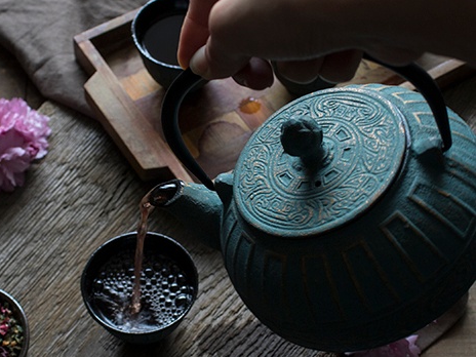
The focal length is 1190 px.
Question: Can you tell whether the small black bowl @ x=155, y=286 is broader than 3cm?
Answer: yes

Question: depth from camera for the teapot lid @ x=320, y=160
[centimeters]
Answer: 60.1

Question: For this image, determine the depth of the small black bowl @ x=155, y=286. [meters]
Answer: 0.732

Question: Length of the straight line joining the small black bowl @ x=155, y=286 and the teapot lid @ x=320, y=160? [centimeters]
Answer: 17.3

